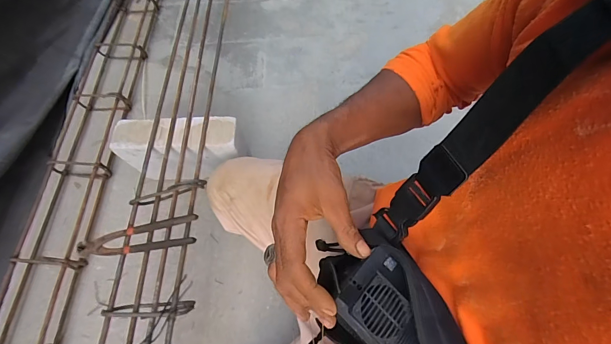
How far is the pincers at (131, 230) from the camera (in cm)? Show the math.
Edge pixels: (77, 245), (197, 218)
True size ≈ 22.3 cm
Size in the image = √((197 − 77)² + (245 − 218)²) = 123 px
Focal length ≈ 330 px
Distance = focal length × true size ÷ size in the image = 330 × 22.3 ÷ 123 = 59.8 cm
